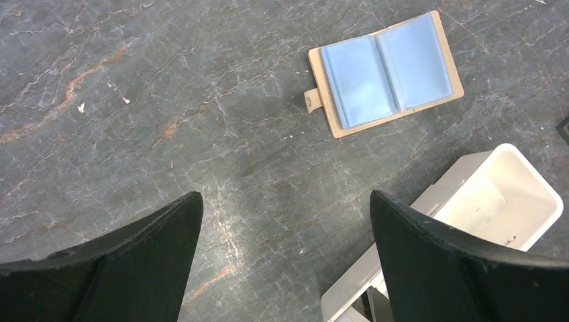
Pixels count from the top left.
Between pixel (x=376, y=142) and pixel (x=397, y=225), the nearer to the camera turns out to be pixel (x=397, y=225).
Taking depth into account, pixel (x=494, y=237) and pixel (x=397, y=225) are 12.2 inches apart.
Relative to the camera, pixel (x=494, y=237) is deeper than pixel (x=79, y=300) by 10.9 inches.
